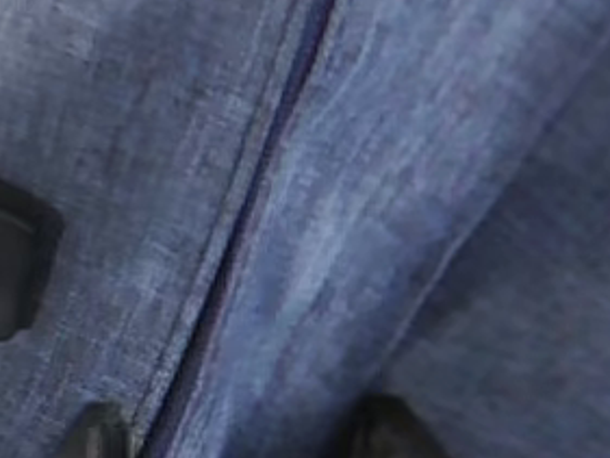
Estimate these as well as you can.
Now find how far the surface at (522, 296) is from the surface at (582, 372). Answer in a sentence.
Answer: I get 0.011 m.
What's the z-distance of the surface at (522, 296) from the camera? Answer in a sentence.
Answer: I'd say 0.120 m.
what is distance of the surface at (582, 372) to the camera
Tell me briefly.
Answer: 0.120 m, roughly.
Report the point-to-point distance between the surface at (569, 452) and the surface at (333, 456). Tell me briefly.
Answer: approx 0.027 m
